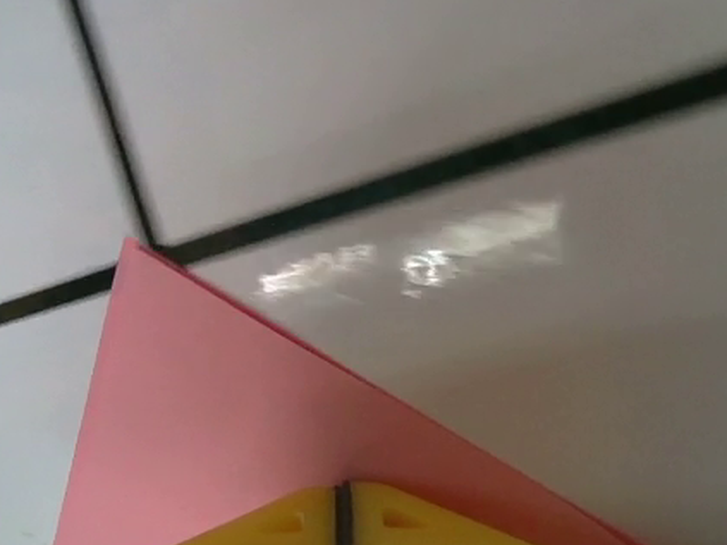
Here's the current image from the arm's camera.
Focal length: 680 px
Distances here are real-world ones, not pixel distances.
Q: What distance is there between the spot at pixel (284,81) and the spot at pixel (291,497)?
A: 5.2cm.
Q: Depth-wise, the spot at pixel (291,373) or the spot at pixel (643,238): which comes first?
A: The spot at pixel (643,238).
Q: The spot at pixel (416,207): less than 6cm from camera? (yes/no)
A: No.
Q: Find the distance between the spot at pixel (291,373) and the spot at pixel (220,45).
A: 4.5cm.
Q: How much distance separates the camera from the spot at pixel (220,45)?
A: 8.8cm.
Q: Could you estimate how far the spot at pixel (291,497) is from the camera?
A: 8.4cm.
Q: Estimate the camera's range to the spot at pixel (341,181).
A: 8.5cm.
